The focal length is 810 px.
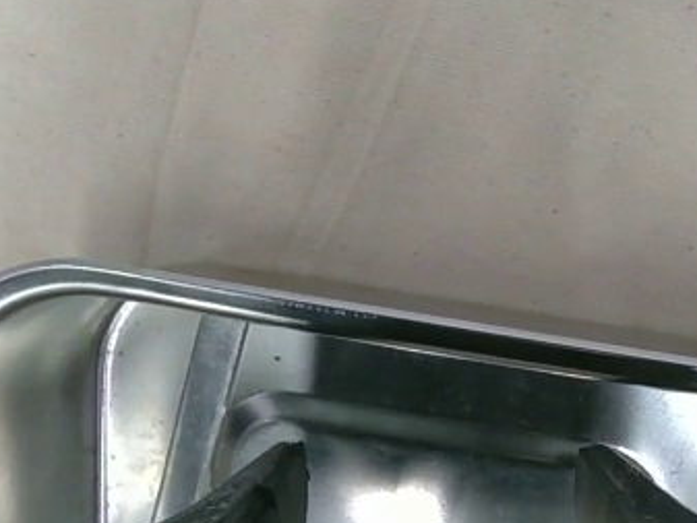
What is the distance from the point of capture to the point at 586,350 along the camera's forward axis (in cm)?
11.5

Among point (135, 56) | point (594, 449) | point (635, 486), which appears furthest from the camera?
point (135, 56)

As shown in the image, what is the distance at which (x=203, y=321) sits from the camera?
167 mm

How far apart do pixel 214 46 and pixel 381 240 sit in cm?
4.6

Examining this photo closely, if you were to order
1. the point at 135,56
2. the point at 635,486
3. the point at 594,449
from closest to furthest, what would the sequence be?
the point at 635,486
the point at 594,449
the point at 135,56

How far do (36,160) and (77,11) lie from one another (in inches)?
1.15

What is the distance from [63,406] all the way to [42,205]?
0.130 ft

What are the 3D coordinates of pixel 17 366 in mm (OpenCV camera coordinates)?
(-54, 18, 139)

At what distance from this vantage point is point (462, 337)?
0.386ft

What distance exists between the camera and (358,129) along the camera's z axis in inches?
6.05

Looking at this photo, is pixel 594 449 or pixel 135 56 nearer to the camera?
pixel 594 449

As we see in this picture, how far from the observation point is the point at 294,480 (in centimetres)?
14.2

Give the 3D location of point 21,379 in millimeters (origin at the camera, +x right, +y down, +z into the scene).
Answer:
(-54, 20, 142)

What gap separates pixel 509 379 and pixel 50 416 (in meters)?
0.087

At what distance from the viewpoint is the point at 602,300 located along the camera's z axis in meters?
0.148

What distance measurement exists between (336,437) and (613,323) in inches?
2.37

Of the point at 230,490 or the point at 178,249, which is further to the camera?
the point at 178,249

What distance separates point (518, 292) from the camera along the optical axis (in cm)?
15.1

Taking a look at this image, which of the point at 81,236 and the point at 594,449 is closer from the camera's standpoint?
the point at 594,449

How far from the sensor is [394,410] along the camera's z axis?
6.36 inches

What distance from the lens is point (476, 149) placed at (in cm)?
14.9

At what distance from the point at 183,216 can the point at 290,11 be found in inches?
1.70

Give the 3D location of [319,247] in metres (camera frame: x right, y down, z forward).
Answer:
(-0.005, -0.002, 0.159)
